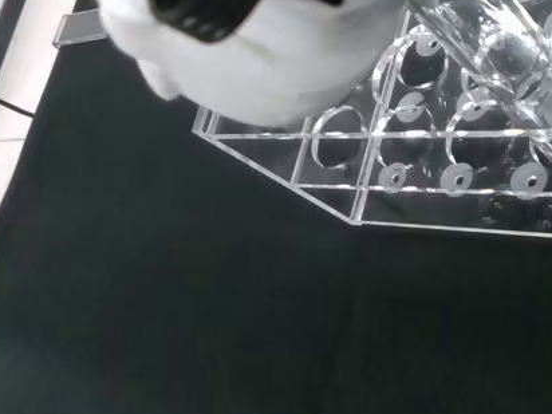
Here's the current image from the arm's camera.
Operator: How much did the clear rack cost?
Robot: The photo can't show what the rack cost.
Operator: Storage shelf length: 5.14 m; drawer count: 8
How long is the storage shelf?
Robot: The storage shelf is 5.14 m long.
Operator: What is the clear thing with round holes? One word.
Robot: Rack
Operator: Let me know whether the rack at (436, 186) is farther from the camera than 0.1 m. Format: JSON
Robot: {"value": true}
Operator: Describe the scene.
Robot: A clear plastic rack with round holes stands on a dark surface at the upper right. A blurry white object with a black part hangs over the top of the view, partly hiding the rack. A strip of pale floor or background shows at the upper left.
